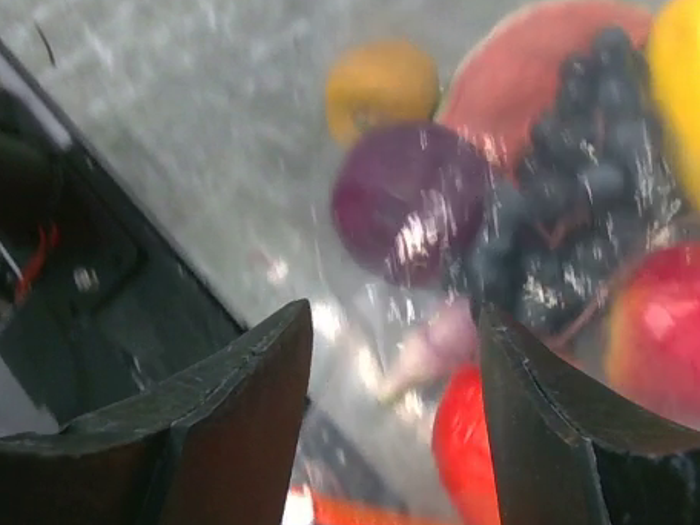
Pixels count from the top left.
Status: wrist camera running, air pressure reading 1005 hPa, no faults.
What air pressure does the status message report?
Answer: 1005 hPa
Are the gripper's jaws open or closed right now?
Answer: They are open.
Determine whether the spot at (452, 459) is located at a distance greater than 50 cm from the camera.
Answer: No.
Of the fake food near (587, 171) and the spot at (11, 34), which sits deeper in the scene?
Answer: The spot at (11, 34).
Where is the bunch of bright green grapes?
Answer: The bunch of grapes in view is dark, almost black, not bright green, and it's toward the upper right.
What is the Euclidean distance between the fake food near (587, 171) and the spot at (11, 34)?
Answer: 46.4 cm.
How far does the spot at (100, 71) lie from the point of view of this shot?
Answer: 44.7 cm.
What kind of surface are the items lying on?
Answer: They are lying on a grey, shiny-looking surface.
